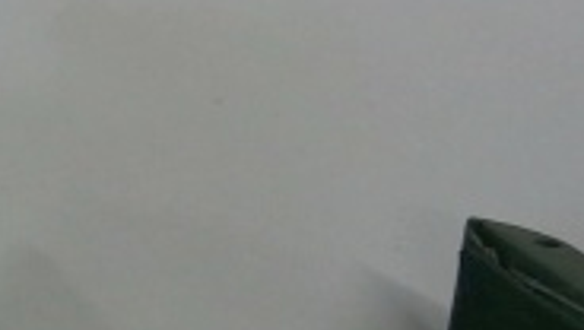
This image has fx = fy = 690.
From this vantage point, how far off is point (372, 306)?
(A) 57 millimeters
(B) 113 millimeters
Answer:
(B)
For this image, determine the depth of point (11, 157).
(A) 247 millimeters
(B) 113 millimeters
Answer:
(B)
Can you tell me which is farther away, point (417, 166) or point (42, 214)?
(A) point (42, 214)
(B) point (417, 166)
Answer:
(B)
